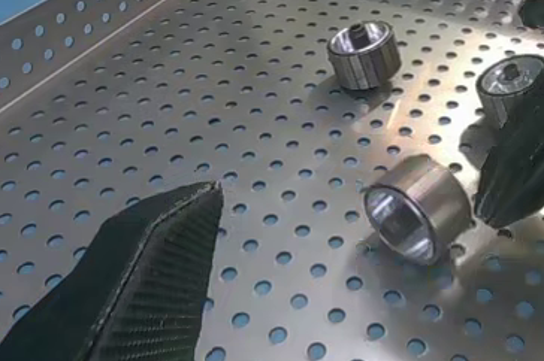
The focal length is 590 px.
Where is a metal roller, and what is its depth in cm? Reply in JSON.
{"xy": [363, 49], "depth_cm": 28.9}
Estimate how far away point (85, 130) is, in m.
0.288
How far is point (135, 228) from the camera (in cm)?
7.8
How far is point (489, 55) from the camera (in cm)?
33.0
